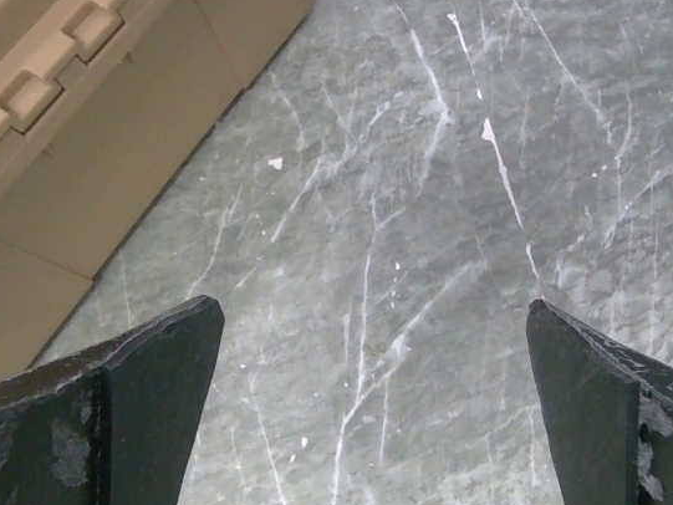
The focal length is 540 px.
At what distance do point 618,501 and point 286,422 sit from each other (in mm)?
327

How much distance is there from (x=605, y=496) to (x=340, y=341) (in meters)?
0.316

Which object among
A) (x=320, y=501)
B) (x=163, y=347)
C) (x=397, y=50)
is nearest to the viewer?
(x=163, y=347)

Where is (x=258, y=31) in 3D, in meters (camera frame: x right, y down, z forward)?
(-0.062, -0.179, 0.440)

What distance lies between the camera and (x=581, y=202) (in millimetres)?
402

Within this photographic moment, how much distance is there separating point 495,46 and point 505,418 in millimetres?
311

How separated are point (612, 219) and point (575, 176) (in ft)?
0.148

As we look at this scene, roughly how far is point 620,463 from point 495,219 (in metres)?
0.340

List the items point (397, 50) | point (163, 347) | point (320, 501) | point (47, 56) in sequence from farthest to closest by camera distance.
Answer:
point (397, 50) > point (320, 501) > point (47, 56) > point (163, 347)

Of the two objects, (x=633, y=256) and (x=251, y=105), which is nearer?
(x=633, y=256)

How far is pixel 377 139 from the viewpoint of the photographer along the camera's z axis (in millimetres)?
447

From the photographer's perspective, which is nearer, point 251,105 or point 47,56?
point 47,56

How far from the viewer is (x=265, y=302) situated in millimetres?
421

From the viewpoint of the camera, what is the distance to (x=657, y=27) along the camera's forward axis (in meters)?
0.436

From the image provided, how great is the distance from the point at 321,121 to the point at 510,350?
0.243 m

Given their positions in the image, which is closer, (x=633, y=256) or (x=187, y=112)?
(x=633, y=256)

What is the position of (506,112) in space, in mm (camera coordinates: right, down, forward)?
(143, -117, 435)

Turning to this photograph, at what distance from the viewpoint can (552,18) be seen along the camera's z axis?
0.455 metres

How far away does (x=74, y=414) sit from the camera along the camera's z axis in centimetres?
8.6

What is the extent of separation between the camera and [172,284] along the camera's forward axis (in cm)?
43.8

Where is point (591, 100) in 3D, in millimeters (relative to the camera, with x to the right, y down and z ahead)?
(213, -128, 426)

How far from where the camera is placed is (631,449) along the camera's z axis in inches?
3.15

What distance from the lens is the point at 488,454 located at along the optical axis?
361 mm
